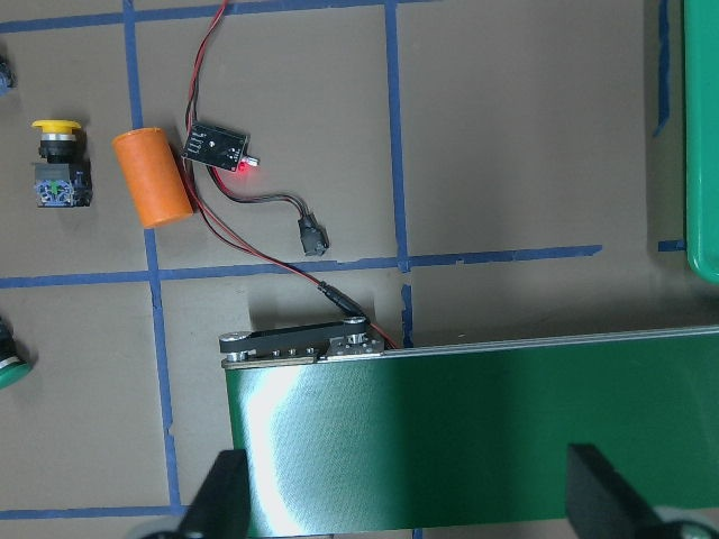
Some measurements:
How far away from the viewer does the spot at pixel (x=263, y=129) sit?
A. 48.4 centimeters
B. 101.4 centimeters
A.
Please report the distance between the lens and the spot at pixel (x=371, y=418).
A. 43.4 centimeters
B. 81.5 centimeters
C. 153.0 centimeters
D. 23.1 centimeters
A.
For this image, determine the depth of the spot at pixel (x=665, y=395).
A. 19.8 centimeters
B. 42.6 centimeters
B.
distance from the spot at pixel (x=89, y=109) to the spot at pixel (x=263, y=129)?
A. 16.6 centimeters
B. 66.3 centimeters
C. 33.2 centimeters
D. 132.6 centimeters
A.
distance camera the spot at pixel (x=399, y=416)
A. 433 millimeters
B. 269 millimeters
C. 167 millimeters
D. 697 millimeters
A.
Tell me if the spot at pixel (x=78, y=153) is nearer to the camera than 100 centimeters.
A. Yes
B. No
A.
